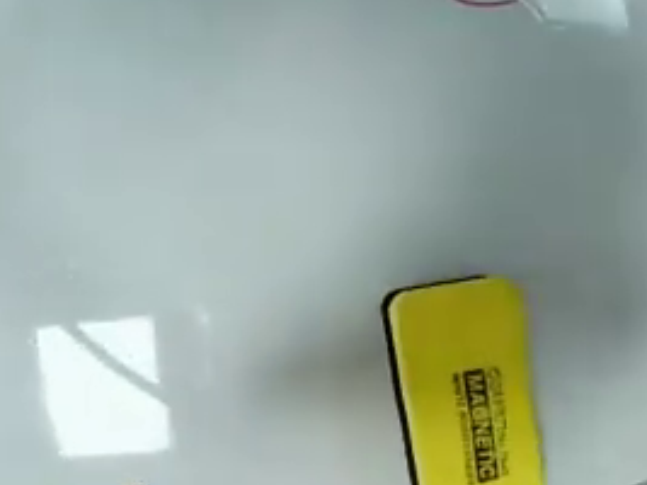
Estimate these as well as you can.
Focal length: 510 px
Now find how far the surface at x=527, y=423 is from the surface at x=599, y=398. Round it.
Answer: approximately 6 centimetres
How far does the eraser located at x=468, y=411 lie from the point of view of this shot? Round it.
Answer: approximately 17 centimetres
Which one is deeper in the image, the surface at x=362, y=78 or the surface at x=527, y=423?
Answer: the surface at x=362, y=78
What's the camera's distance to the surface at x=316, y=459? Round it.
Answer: approximately 19 centimetres
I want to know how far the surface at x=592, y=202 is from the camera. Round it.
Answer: approximately 21 centimetres
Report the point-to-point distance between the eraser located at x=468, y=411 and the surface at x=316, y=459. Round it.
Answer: approximately 7 centimetres
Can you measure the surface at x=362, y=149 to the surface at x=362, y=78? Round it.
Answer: approximately 3 centimetres
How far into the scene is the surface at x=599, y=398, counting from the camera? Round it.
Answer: approximately 20 centimetres
